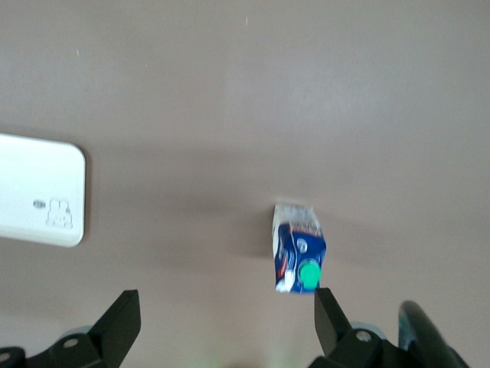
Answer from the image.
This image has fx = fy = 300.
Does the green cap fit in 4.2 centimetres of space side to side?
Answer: Yes
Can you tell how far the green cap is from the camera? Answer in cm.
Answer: Seen from the camera, the green cap lies at a depth of 41.5 centimetres.
